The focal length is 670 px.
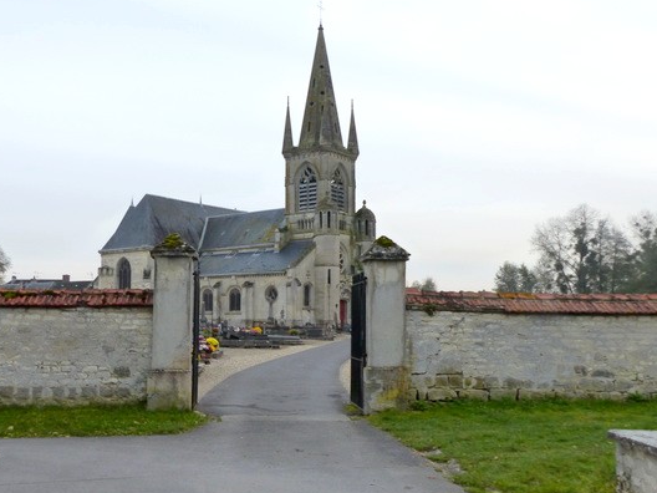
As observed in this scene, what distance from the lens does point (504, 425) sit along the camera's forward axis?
9989mm

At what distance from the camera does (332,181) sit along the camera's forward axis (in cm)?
5913

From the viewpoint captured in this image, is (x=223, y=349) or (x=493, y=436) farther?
(x=223, y=349)

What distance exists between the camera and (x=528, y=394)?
12.1 metres

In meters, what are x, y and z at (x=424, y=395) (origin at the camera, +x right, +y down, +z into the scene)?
(1.71, 2.64, 11.88)

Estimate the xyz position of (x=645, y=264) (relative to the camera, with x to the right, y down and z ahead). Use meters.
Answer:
(20.75, 1.18, 44.54)

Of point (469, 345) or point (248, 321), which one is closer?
point (469, 345)

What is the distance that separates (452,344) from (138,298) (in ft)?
18.3

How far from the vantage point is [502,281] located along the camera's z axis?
68304 mm

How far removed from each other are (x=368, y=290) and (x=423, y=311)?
108cm

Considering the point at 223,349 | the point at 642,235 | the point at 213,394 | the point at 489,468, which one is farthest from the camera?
the point at 642,235

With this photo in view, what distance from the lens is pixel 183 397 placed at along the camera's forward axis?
1107cm

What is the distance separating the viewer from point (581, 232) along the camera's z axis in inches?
2005

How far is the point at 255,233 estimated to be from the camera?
204 feet

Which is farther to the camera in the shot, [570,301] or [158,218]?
[158,218]

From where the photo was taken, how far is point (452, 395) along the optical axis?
471 inches

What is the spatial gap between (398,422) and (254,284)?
150ft

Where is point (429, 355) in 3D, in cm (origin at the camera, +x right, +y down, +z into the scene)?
(180, 194, 1191)

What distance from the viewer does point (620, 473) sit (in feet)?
18.8

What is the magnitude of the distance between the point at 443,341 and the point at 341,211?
157 feet

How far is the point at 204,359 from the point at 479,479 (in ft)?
60.1

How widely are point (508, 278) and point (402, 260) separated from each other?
5888 centimetres

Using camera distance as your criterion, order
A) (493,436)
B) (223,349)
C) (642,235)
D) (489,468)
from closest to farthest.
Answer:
(489,468) → (493,436) → (223,349) → (642,235)
